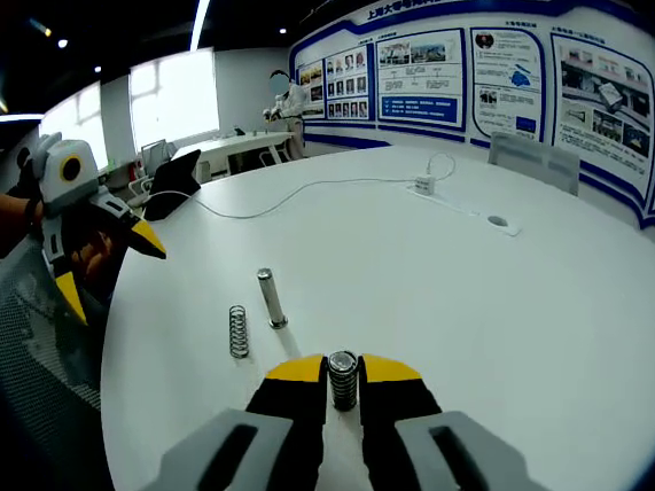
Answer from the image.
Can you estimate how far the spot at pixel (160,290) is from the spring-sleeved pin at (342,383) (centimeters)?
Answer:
About 26.1 centimeters apart.
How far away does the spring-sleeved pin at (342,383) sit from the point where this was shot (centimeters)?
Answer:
Close to 11.7 centimeters.
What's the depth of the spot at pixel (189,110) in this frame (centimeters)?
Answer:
About 327.3 centimeters from the camera.
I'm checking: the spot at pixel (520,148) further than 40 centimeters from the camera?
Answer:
Yep.
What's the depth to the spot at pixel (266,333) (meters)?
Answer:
It's 0.199 meters away.
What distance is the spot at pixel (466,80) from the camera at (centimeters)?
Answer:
Depth: 152.0 centimeters.
